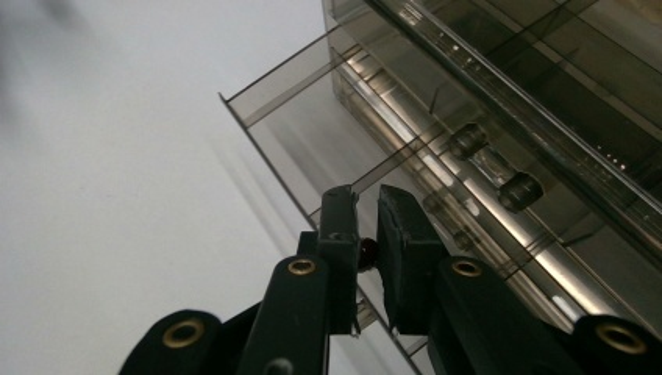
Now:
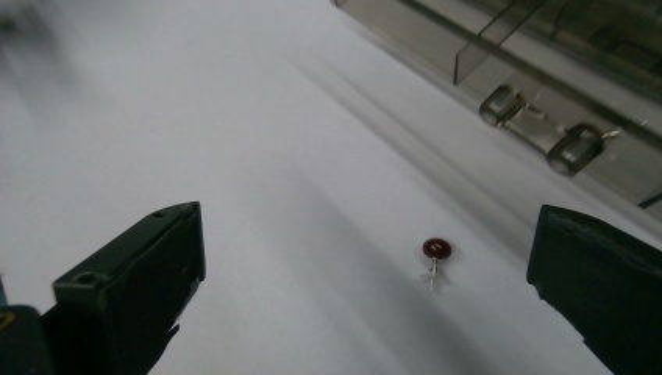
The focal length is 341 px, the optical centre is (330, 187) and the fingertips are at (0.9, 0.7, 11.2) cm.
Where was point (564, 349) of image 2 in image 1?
out of view
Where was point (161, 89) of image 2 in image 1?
[95, 148]
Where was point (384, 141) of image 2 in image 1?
[271, 239]
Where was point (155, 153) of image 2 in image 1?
[81, 212]
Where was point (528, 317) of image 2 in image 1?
out of view
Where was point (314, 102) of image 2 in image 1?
[224, 191]
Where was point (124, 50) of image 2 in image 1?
[65, 97]
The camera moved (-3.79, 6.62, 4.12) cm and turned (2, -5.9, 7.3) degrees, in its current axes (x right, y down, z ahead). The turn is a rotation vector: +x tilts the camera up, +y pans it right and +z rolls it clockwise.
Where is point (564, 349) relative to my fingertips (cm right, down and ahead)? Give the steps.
In image 1: out of view, so can't triangulate
Estimated depth ~ 11.8 cm
Right of the camera = (x - centre x) * depth / focal length = (564 - 330) * 11.8 / 341 = 8.1 cm
Down from the camera = (y - centre y) * depth / focal length = (349 - 187) * 11.8 / 341 = 5.6 cm
Offset = (right, down, depth) - fingertips = (8.1, 5.6, 11.8) - (0.9, 0.7, 11.2) = (7.2, 4.9, 0.6) cm
Between the fingers? no
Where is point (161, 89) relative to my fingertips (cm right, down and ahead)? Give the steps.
In image 1: (95, 148)
Lens distortion: small
With the camera's turn undone = (95, 148) rotated by (-2, 5.9, -7.3) degrees = (142, 188)
Disparity in y = 188 - 89 = 99 px
Pixels from centre = 188 - 187 = 1 px
Depth = (focal length * move down - pixels from centre * move ahead) / disparity = (341 * 6.62 - 1 * 4.12) / 99 = (2257.42 - 4.12) / 99 = 2253.3 / 99 = 22.8 cm
Right of the camera = (x - centre x) * depth / focal length = (161 - 330) * 22.8 / 341 = -11.3 cm
Down from the camera = (y - centre y) * depth / focal length = (89 - 187) * 22.8 / 341 = -6.6 cm
Offset = (right, down, depth) - fingertips = (-11.3, -6.6, 22.8) - (0.9, 0.7, 11.2) = (-12.2, -7.3, 11.6) cm
Between the fingers? no
